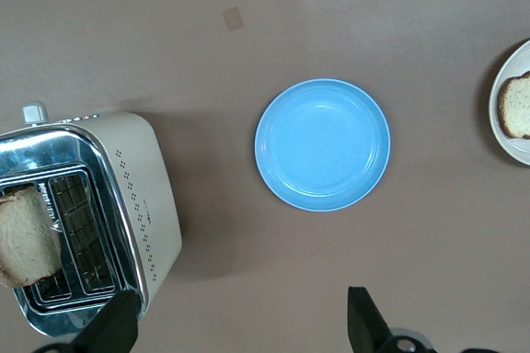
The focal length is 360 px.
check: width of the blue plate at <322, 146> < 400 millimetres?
Yes.

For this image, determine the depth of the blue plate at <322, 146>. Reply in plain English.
Its depth is about 543 millimetres.

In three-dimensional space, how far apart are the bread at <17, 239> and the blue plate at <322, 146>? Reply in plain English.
I get 400 millimetres.

